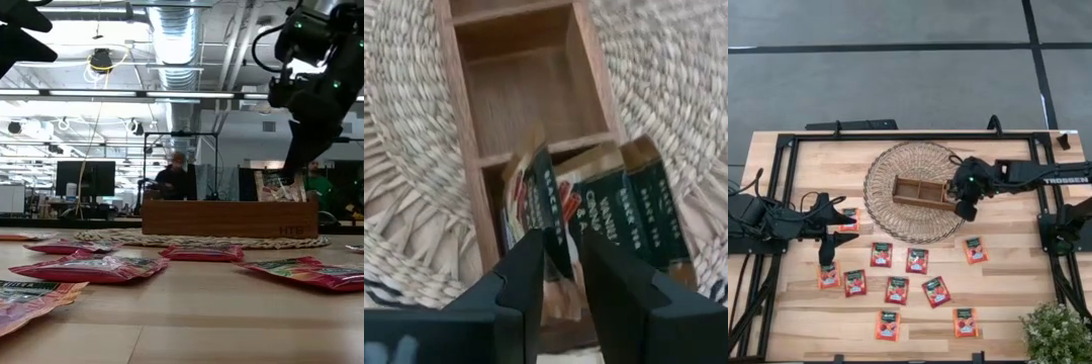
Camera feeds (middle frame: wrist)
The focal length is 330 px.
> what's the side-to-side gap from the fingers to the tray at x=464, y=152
Left 1.6 in
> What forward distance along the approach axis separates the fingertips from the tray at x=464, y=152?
2.1 in
